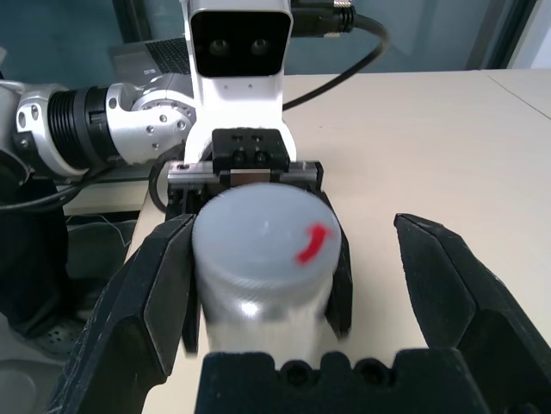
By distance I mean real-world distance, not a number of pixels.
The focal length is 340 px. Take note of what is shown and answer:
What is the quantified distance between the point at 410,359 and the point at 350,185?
14.40 inches

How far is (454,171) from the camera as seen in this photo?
43.4cm

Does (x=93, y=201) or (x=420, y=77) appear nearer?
(x=420, y=77)

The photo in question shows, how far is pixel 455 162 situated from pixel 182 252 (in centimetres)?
44.7

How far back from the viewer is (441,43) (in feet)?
4.795

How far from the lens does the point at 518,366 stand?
0.069 meters

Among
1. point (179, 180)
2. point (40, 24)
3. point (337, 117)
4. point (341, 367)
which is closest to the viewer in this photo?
point (341, 367)

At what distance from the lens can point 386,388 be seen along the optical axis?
0.188ft

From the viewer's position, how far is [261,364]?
0.198ft

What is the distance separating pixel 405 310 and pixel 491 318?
0.223 m

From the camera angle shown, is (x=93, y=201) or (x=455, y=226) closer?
(x=455, y=226)

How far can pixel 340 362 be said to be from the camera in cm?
6.1

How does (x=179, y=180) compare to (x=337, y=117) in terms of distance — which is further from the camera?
(x=337, y=117)

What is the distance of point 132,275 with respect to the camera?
0.083m

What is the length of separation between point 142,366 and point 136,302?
0.63 inches

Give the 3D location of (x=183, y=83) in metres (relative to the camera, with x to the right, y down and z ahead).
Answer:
(-0.059, -0.085, 0.232)

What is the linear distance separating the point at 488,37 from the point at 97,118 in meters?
1.775

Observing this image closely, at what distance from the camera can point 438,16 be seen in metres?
1.386

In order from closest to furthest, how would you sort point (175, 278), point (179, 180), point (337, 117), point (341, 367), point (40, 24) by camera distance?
point (341, 367)
point (175, 278)
point (179, 180)
point (337, 117)
point (40, 24)

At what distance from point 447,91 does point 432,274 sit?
2.139 feet

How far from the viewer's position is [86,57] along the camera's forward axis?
1365 millimetres

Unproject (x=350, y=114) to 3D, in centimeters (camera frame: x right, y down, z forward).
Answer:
(13.5, -15.5, 56.8)

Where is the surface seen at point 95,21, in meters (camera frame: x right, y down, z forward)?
(-0.666, -0.711, 1.286)
